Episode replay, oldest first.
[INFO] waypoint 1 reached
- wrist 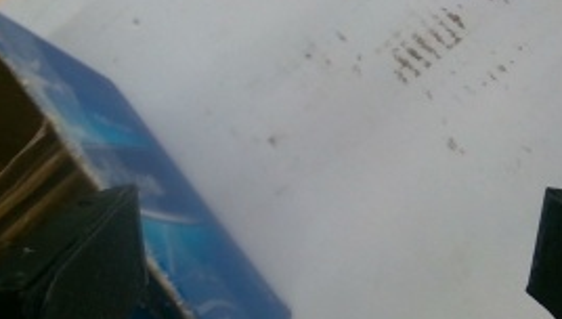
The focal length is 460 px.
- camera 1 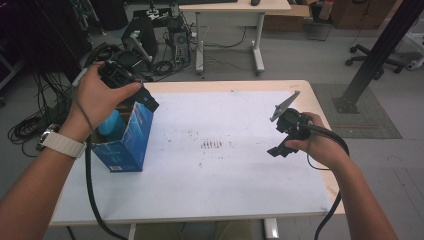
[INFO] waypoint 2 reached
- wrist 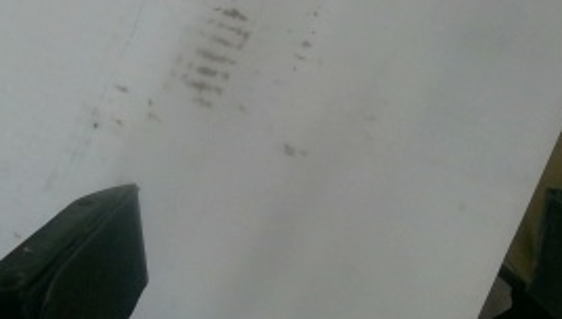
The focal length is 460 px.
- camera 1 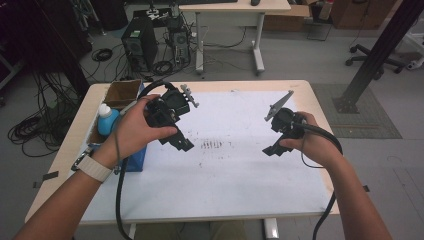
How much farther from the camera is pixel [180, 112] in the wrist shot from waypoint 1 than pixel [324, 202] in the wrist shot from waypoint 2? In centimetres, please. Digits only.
7.2
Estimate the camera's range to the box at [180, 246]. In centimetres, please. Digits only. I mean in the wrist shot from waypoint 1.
24.6
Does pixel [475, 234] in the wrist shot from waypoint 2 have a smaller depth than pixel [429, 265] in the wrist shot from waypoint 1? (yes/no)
yes
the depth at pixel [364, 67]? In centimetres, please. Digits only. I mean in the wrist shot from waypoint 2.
31.6
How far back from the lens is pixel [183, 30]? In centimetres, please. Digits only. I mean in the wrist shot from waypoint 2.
32.6
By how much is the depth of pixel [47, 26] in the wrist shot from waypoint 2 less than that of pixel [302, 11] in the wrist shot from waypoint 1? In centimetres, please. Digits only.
5.1
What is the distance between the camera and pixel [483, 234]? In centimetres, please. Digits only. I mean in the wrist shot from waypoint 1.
35.3
